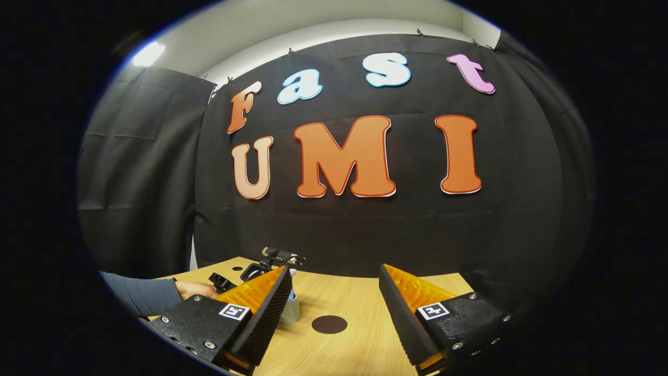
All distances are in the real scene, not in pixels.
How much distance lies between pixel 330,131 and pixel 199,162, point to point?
approx. 79.9 cm
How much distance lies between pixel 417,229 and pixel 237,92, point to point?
approx. 121.5 cm
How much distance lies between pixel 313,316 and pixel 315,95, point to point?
approx. 84.3 cm
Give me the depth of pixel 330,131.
approx. 58.0 cm
